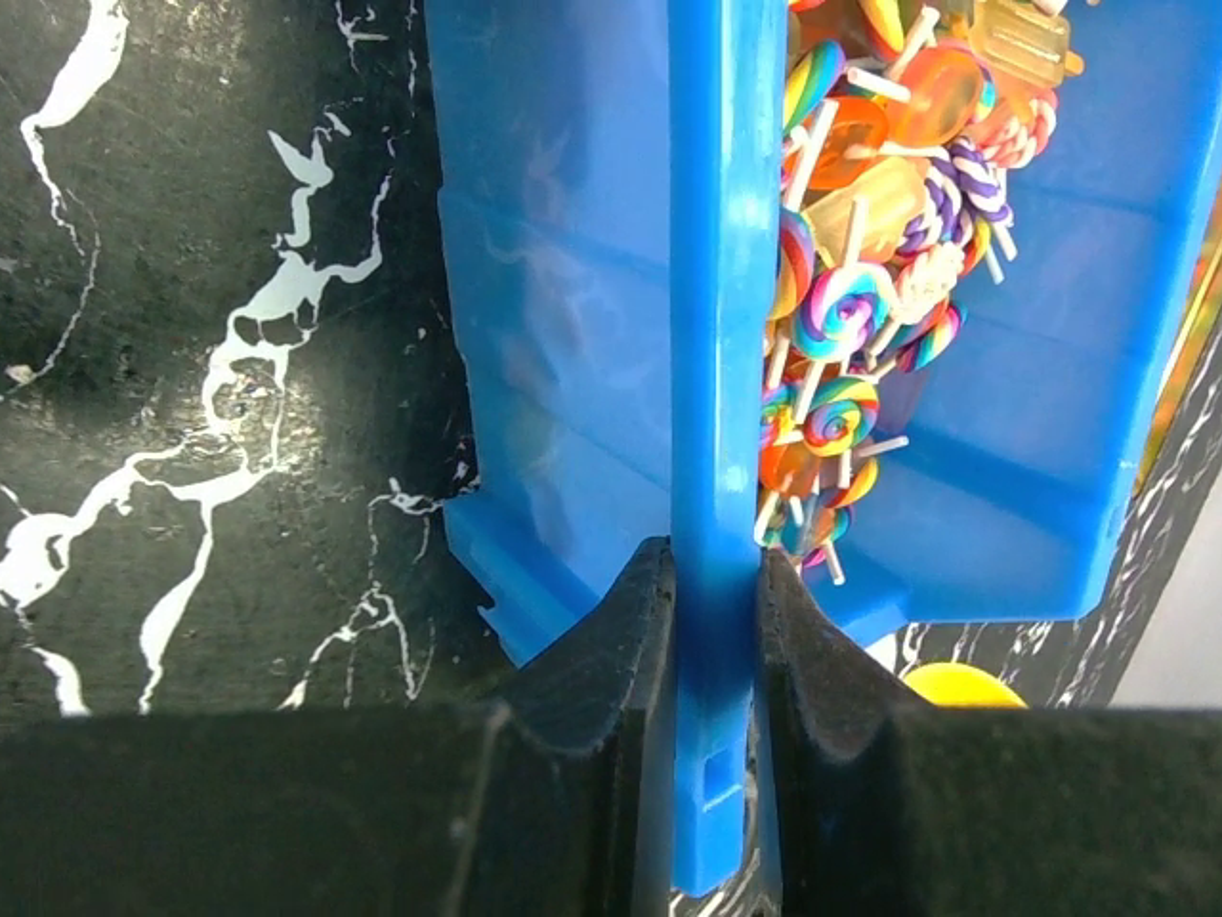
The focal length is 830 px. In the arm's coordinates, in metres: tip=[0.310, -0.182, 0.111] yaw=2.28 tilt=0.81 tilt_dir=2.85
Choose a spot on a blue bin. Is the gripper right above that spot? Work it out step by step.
Blue bin: pixel (604, 100)
Where the gripper would land: (474, 408)
Error right in the picture ~ -0.002 m
Error up in the picture ~ 0.076 m
Picture right, in the arm's axes = (cos(yaw), sin(yaw)) = (cos(2.28), sin(2.28)) = (-0.651, 0.759)
Picture up, in the arm's axes = (-sin(yaw), cos(yaw)) = (-0.759, -0.651)
Move = error right * picture right + error up * picture up = -0.002 * (-0.651, 0.759) + 0.076 * (-0.759, -0.651) = (-0.056, -0.051) m
Goal = tip + move = (0.310, -0.182) + (-0.056, -0.051) = (0.254, -0.233) m
Distance to move = sqrt((-0.056)**2 + (-0.051)**2) = 0.076 m
Lined up (within 0.02 m)? 0.076 >= 0.02, so no
